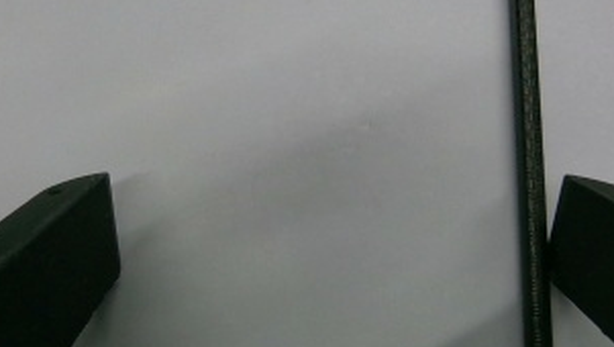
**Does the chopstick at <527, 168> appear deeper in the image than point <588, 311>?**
yes

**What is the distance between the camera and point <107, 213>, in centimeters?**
about 8cm

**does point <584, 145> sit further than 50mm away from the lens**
yes

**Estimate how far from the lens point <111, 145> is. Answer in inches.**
about 4in

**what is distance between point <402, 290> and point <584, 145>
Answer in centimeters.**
about 6cm

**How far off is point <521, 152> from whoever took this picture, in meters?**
about 0.11m

